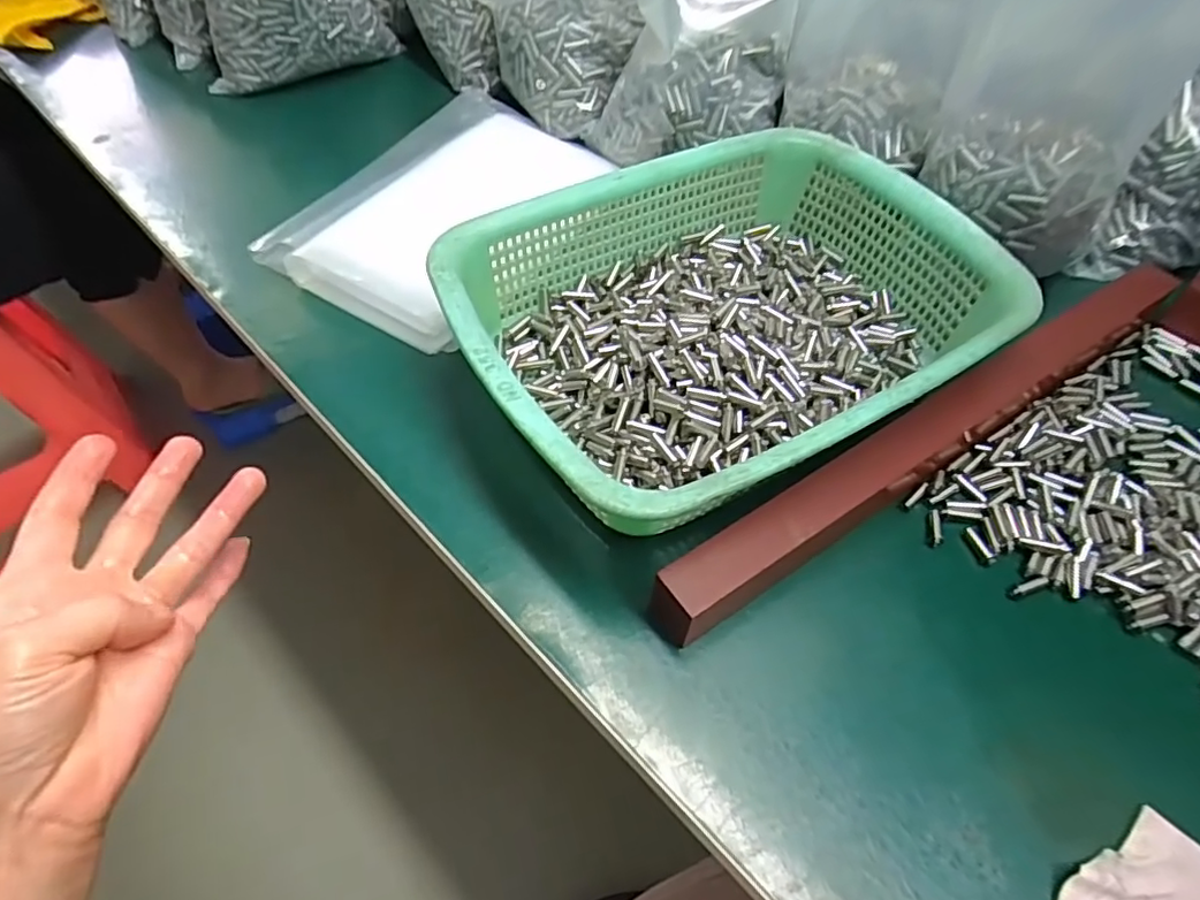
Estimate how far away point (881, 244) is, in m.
0.34
